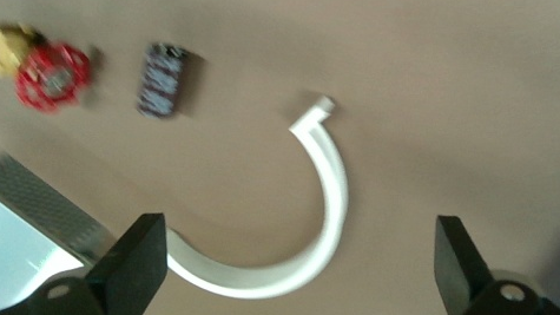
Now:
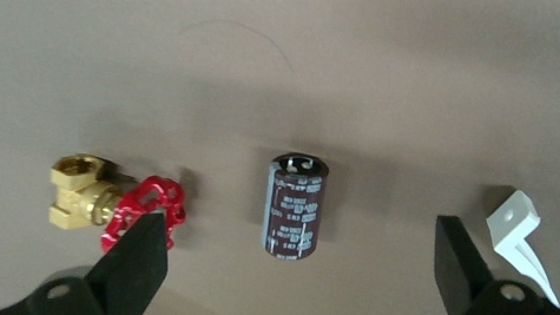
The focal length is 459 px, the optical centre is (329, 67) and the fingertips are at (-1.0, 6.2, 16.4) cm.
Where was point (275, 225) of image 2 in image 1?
[141, 89]
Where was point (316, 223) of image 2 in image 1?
[176, 96]
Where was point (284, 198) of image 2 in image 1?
[151, 70]
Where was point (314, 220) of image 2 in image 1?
[174, 93]
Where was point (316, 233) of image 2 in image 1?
[175, 104]
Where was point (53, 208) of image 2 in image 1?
out of view
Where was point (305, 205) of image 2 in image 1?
[167, 80]
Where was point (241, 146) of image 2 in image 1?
[133, 34]
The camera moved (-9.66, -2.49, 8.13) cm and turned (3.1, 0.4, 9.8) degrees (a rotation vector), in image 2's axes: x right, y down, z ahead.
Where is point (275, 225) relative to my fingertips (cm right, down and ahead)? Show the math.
In image 1: (141, 89)
Lens distortion: small
Without the rotation = (141, 89) rotated by (-3.1, -0.4, -9.8) degrees = (145, 146)
Parallax in x = 145 - 275 = -130 px
Pixels from centre = 145 - 329 = -184 px
Depth = (focal length · move right - pixels from centre · move ahead) / parallax = (459 · (-9.66) - (-184) · 8.13) / (-130) = (-4433.94 - (-1495.92)) / (-130) = -2938.02 / (-130) = 22.6 cm
Right of the camera = (x - centre x) · depth / focal length = (275 - 329) · 22.6 / 459 = -2.7 cm
Down from the camera = (y - centre y) · depth / focal length = (225 - 67) · 22.6 / 459 = 7.8 cm
From the fingertips = (right, down, depth) - fingertips = (-2.7, 7.8, 22.6) - (-1.0, 6.2, 16.4) = (-1.7, 1.6, 6.2) cm
Between the fingers? no
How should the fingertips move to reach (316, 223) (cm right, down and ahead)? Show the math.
In image 1: (176, 96)
Lens distortion: small
Without the rotation = (176, 96) rotated by (-3.1, -0.4, -9.8) degrees = (181, 147)
Parallax in x = 181 - 316 = -135 px
Pixels from centre = 181 - 329 = -148 px
Depth = (focal length · move right - pixels from centre · move ahead) / parallax = (459 · (-9.66) - (-148) · 8.13) / (-135) = (-4433.94 - (-1203.24)) / (-135) = -3230.7 / (-135) = 23.9 cm
Right of the camera = (x - centre x) · depth / focal length = (316 - 329) · 23.9 / 459 = -0.7 cm
Down from the camera = (y - centre y) · depth / focal length = (223 - 67) · 23.9 / 459 = 8.1 cm
From the fingertips = (right, down, depth) - fingertips = (-0.7, 8.1, 23.9) - (-1.0, 6.2, 16.4) = (0.3, 1.9, 7.5) cm
Between the fingers? no
